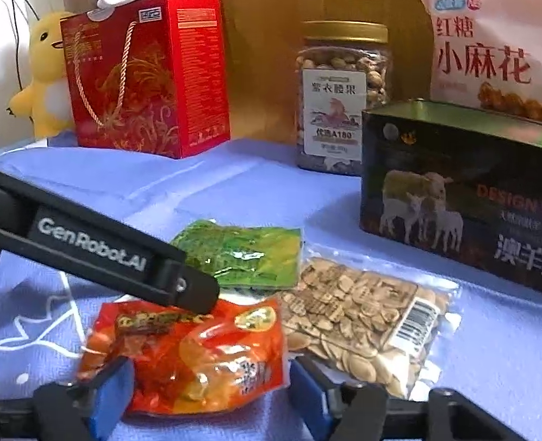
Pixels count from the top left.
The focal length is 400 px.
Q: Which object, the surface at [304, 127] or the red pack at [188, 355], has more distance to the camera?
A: Of the surface at [304, 127] and the red pack at [188, 355], the one with the larger depth is the surface at [304, 127].
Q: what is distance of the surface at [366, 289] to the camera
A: The camera's distance to the surface at [366, 289] comes out to 19.9 cm.
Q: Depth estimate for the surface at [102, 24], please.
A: In camera coordinates, the surface at [102, 24] has a depth of 42.9 cm.
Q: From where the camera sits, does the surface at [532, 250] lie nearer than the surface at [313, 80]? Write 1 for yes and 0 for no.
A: 1
